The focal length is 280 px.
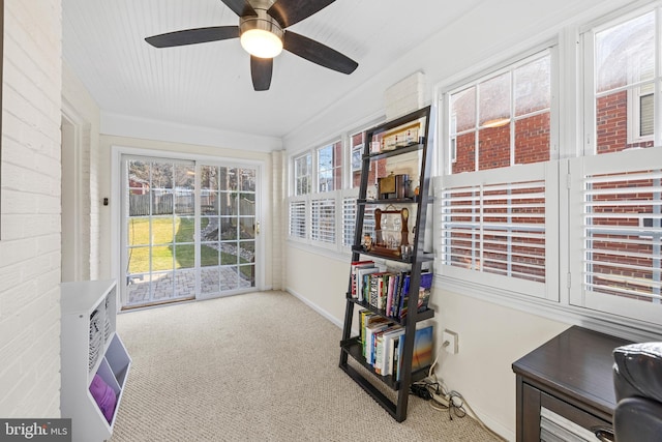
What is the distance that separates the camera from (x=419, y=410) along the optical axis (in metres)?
1.74

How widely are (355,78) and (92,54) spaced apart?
2.09 m

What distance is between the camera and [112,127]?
3361 mm

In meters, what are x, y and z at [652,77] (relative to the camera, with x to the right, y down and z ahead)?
(1.29, -0.58, 1.11)

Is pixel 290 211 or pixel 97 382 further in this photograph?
pixel 290 211

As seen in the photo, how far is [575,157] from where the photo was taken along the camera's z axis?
4.16ft

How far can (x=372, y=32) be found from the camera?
1.88m

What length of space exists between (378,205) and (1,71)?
2.12 m

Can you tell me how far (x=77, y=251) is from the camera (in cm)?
271

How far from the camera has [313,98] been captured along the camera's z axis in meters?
2.96

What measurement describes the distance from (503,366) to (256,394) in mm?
1559

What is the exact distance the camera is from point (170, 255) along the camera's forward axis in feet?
12.5

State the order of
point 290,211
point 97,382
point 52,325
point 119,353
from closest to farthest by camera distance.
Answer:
1. point 52,325
2. point 97,382
3. point 119,353
4. point 290,211

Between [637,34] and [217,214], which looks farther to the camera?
[217,214]

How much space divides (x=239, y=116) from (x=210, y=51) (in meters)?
1.41

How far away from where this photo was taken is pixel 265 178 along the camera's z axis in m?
4.34

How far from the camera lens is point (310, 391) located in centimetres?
193

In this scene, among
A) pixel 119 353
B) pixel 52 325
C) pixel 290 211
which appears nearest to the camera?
pixel 52 325

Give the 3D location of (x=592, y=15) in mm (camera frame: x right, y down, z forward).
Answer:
(1161, -915, 1230)

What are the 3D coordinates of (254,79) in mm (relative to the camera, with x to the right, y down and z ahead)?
(-534, -996, 1945)

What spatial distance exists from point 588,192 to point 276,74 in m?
2.32

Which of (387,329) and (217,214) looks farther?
(217,214)

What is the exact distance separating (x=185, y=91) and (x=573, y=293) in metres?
3.39
